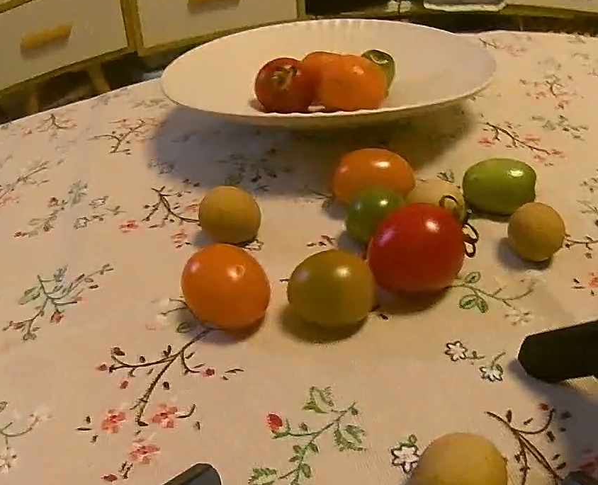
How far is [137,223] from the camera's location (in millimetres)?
267

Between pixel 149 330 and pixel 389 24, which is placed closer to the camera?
pixel 149 330

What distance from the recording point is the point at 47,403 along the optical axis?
17.9 cm

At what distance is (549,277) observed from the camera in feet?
0.662

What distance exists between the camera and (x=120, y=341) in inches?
7.91

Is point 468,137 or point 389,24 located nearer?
point 468,137

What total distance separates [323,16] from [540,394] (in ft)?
3.923

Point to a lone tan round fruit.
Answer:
[459, 480]

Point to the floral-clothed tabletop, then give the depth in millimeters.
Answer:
(16, 363), 197 millimeters

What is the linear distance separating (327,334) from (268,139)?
0.538 feet

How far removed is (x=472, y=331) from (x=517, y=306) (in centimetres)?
2.3

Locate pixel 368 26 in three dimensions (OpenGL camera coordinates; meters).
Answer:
(0.048, 0.177, -0.402)

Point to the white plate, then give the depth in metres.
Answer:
(448,69), 0.339 metres

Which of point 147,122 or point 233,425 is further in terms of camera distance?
point 147,122

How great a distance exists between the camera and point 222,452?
0.512 feet

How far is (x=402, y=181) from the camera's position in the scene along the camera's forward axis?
239 millimetres

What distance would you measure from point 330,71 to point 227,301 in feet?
0.577

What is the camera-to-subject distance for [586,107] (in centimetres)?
34.3

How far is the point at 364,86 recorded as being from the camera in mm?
303

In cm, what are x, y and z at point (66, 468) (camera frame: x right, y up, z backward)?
(-8.3, -7.1, -15.6)
